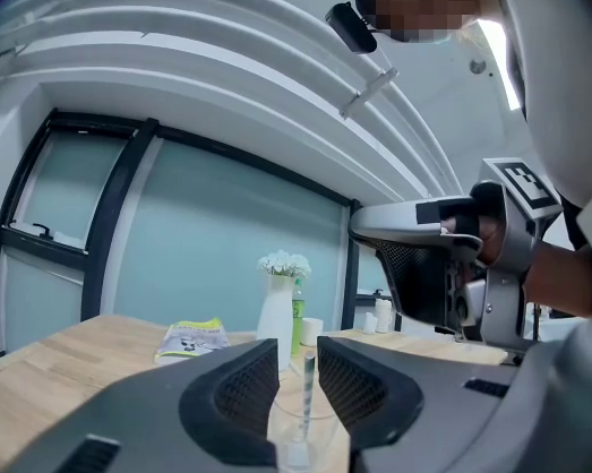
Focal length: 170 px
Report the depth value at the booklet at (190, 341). 34.5cm
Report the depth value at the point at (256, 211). 111.1cm
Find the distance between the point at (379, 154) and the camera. 121.7cm
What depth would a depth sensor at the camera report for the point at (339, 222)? 149.2cm
